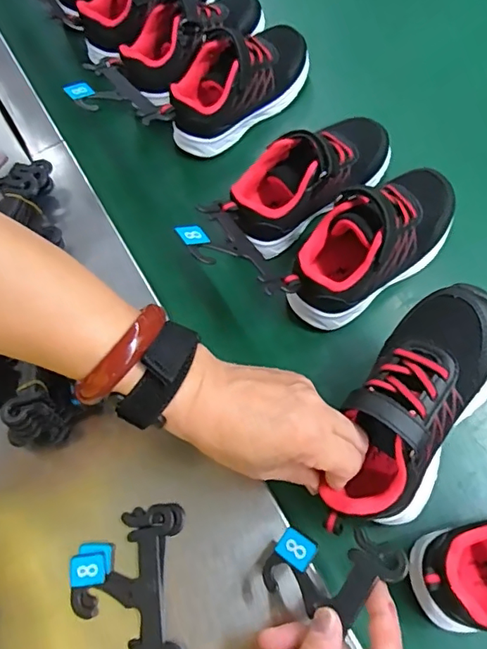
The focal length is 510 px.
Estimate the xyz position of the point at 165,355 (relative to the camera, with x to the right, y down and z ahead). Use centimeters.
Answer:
(-4.3, 1.7, 28.0)

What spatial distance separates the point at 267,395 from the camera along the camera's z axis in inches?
11.76

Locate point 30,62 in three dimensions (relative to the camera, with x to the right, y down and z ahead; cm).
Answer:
(-25.7, -31.6, 61.0)

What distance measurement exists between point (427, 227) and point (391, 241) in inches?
2.44

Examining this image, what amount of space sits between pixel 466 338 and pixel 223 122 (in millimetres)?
317

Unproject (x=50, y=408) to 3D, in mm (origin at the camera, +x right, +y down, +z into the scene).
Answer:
(-143, 62, 374)

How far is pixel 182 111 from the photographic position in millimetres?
485

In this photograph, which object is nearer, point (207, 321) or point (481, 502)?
point (481, 502)

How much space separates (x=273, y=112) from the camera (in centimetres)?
52.9

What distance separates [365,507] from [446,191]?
27.2 centimetres

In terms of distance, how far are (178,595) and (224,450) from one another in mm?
130

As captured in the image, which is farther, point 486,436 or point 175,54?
point 175,54

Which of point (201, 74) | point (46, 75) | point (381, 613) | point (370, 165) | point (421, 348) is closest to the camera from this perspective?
point (381, 613)

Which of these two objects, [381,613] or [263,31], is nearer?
[381,613]

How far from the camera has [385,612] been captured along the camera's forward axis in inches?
10.95

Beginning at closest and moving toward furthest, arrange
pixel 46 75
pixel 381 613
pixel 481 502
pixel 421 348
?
pixel 381 613
pixel 421 348
pixel 481 502
pixel 46 75

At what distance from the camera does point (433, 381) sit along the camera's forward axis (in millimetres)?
309

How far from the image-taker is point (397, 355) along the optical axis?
32.8 cm

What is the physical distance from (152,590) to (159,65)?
46.6cm

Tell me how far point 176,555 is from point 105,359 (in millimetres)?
166

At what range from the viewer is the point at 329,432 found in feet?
0.958

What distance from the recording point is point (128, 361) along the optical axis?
0.274 meters

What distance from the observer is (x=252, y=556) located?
1.156 feet
